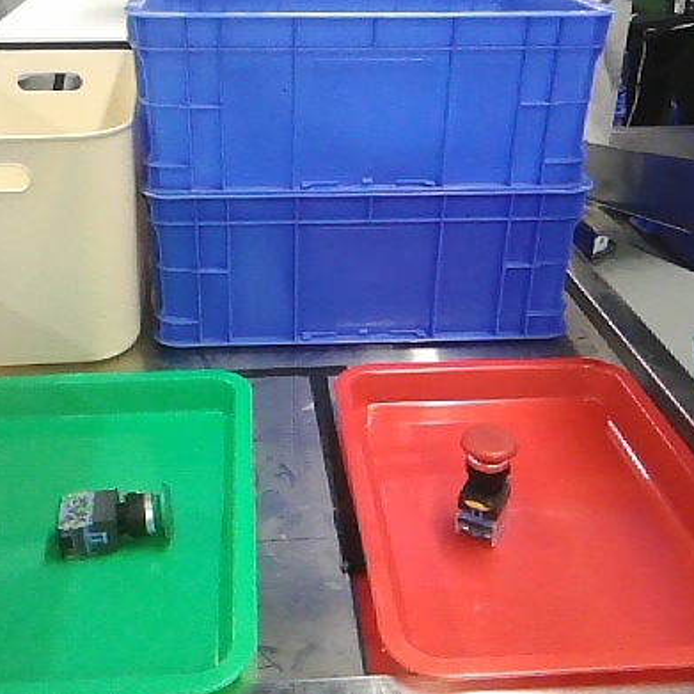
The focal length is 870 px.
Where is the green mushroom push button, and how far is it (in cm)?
(87, 520), 60.6 cm
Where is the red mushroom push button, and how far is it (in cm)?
(488, 449), 59.6 cm
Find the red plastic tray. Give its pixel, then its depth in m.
(611, 551), 0.618 m
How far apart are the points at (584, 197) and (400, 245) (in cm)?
17.8
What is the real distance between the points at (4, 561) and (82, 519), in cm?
6.4
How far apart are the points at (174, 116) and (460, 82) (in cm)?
25.4
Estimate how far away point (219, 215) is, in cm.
81.2
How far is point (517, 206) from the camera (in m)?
0.818
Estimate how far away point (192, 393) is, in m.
0.767
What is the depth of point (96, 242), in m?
0.776
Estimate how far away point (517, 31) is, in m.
0.760
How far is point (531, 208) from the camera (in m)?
0.820
